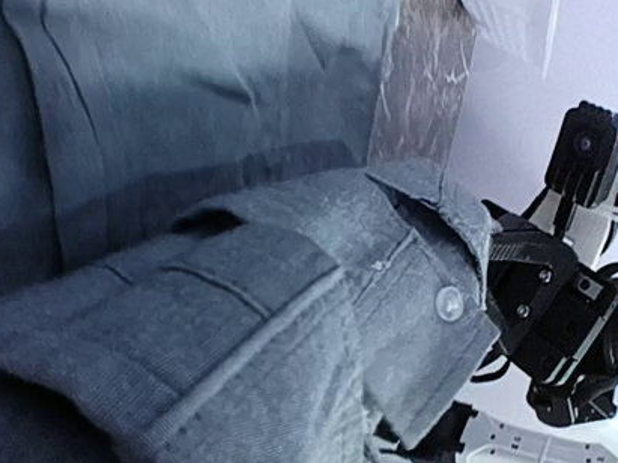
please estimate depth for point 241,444 about 2.7 inches
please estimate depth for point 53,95 about 4.1 inches
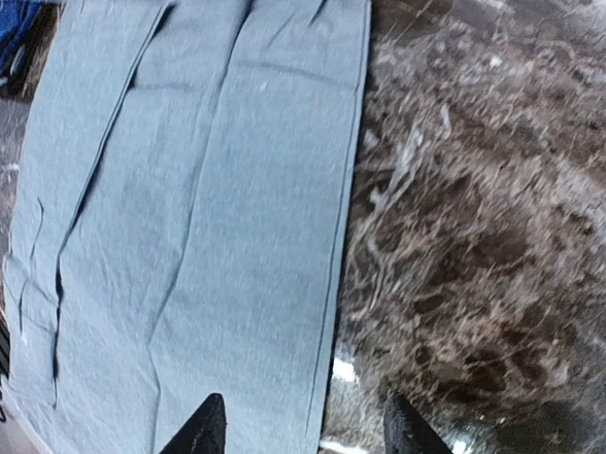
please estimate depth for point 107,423 about 7.7 inches
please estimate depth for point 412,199 about 4.9 inches
